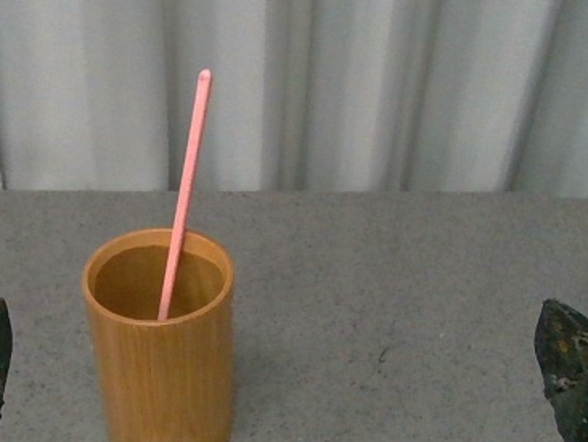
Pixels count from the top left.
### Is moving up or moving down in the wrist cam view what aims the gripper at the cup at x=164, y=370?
Down in the wrist-cam view.

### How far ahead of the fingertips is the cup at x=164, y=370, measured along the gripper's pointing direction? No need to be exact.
159 millimetres or so.

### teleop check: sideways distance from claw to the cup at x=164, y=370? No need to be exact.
Estimate: 31 millimetres left.

